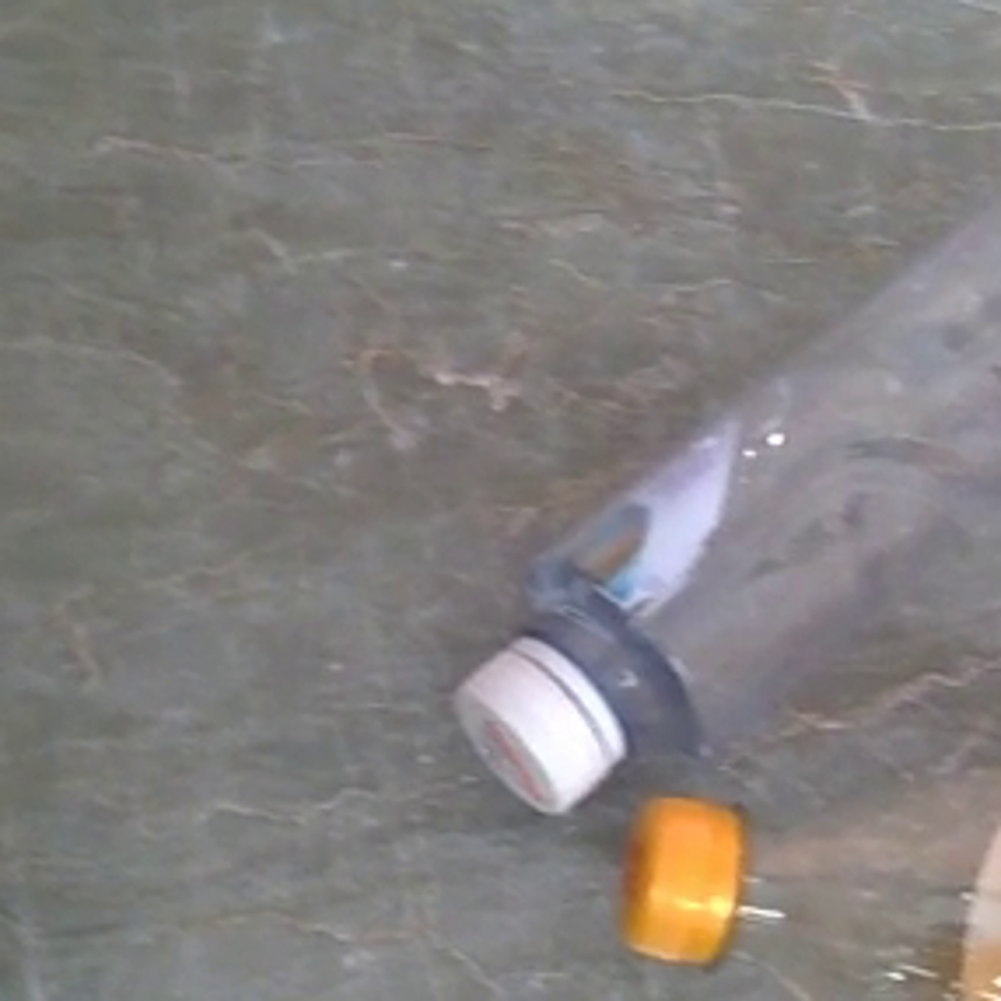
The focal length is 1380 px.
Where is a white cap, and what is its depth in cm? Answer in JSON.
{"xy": [540, 722], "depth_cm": 25.8}
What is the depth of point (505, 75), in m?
0.351
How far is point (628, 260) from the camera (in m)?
0.341
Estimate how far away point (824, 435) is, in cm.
27.8
